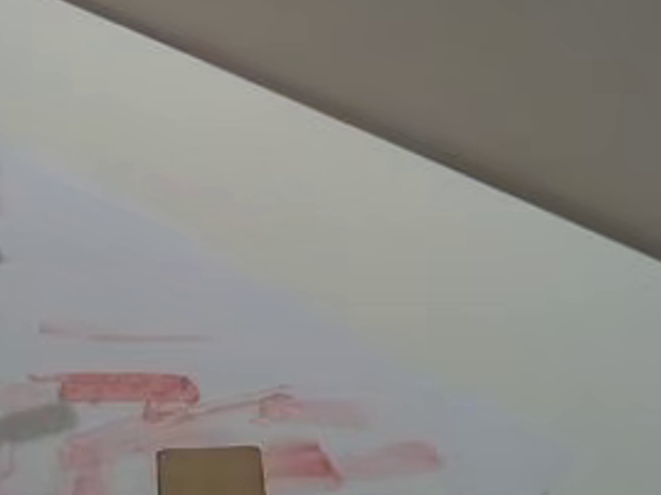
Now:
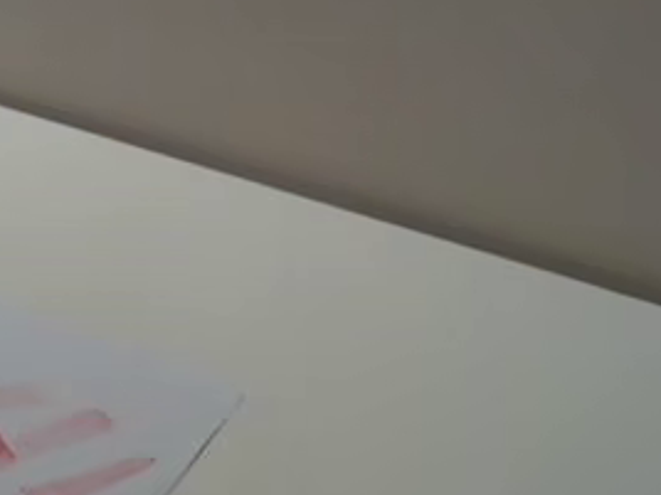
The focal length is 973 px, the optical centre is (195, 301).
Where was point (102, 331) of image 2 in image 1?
[419, 357]
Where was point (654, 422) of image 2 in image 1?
out of view
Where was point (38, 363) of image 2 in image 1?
[355, 381]
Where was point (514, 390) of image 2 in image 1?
out of view
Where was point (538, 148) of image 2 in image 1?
out of view
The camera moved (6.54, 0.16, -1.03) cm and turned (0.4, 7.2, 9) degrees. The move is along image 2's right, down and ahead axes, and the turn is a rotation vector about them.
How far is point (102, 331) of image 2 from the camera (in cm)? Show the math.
Same point in image 1: (419, 357)
Lens distortion: small
Corrected for the turn = (419, 357) rotated by (-0.4, -7.2, -9) degrees = (300, 337)
Disparity in x = 300 - 102 = 198 px
Pixels from centre = 300 - 195 = 105 px
Depth = (focal length * move right - pixels from centre * move ahead) / disparity = (973 * 6.54 - 105 * (-1.03)) / 198 = (6363.42 - (-108.15)) / 198 = 6471.57 / 198 = 32.7 cm
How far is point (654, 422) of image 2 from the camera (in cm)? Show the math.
Same point in image 1: out of view, so can't triangulate
Depth by eye: about 29.9 cm
